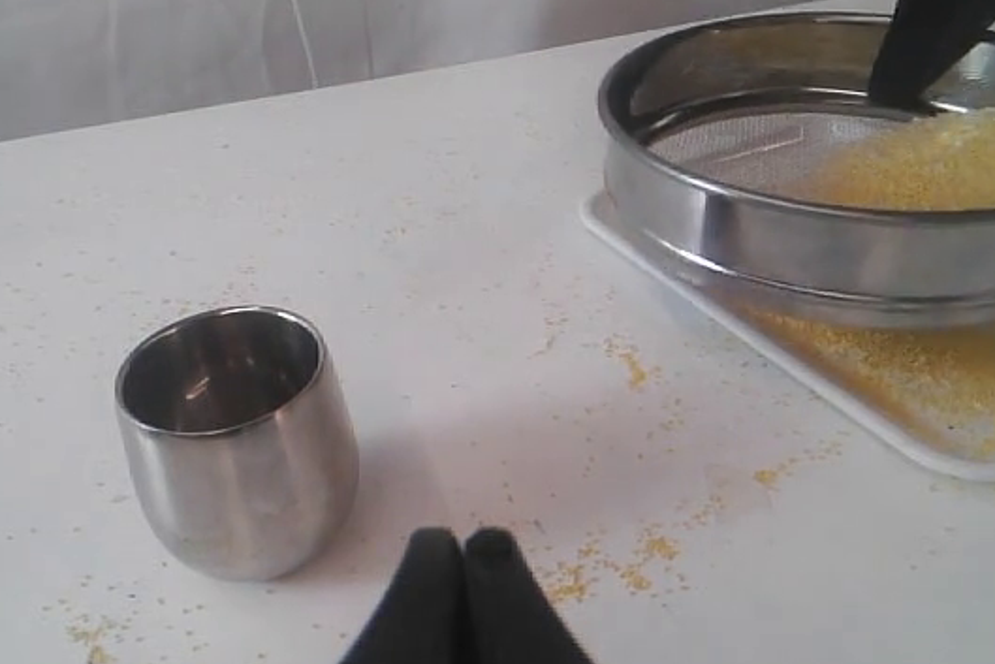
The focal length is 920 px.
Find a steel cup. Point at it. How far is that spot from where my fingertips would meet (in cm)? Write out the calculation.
Where the fingertips would meet: at (460, 597), depth ≈ 12.0 cm
Steel cup: at (239, 444), depth ≈ 26.5 cm
Ahead = object depth − fingertip depth = 26.5 − 12.0 = 14.5 cm
Right of the fingertips ≈ -6.1 cm
Down from the fingertips ≈ -0.5 cm
Straight-line distance = √(ahead² + right² + down²) = √(14.5² + (-6.1)² + (-0.5)²) = 15.7 cm
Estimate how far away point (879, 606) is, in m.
0.289
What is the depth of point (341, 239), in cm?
50.1
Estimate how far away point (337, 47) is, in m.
0.733
